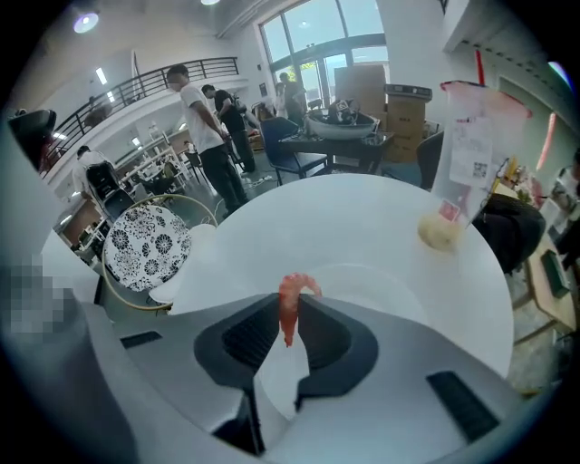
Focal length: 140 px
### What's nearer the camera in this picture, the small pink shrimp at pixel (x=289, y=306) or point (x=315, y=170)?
The small pink shrimp at pixel (x=289, y=306) is closer.

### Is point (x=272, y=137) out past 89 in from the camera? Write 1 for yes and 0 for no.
0

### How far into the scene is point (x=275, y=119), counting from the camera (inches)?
The depth is 42.0 in.

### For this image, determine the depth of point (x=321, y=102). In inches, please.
25.4 in, roughly.

